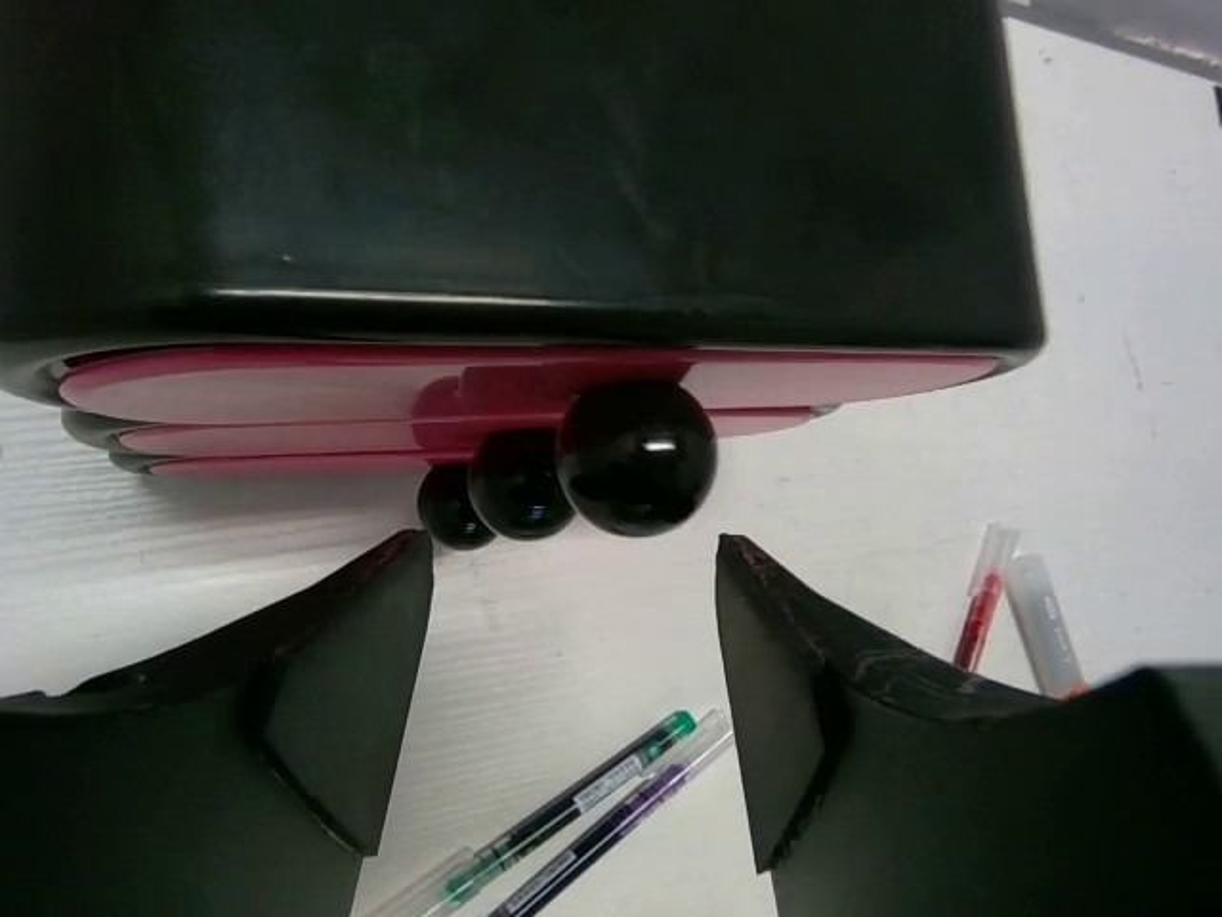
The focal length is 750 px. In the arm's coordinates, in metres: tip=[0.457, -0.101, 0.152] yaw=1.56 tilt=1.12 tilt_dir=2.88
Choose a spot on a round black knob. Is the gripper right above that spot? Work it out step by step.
Round black knob: pixel (638, 444)
Spot straight below the gripper: (569, 550)
Error right in the picture ≈ 0.001 m
Error up in the picture ≈ 0.017 m
Picture right, in the arm's axes = (cos(yaw), sin(yaw)) = (cos(1.56), sin(1.56)) = (0.011, 1.000)
Picture up, in the arm's axes = (-sin(yaw), cos(yaw)) = (-1.000, 0.011)
Move = error right * picture right + error up * picture up = 0.001 * (0.011, 1.000) + 0.017 * (-1.000, 0.011) = (-0.017, 0.001) m
Target = tip + move = (0.457, -0.101) + (-0.017, 0.001) = (0.440, -0.100) m
Distance to move = sqrt((-0.017)^2 + 0.001^2) = 0.017 m
Lined up (within 0.02 m)? 0.017 < 0.02, so yes
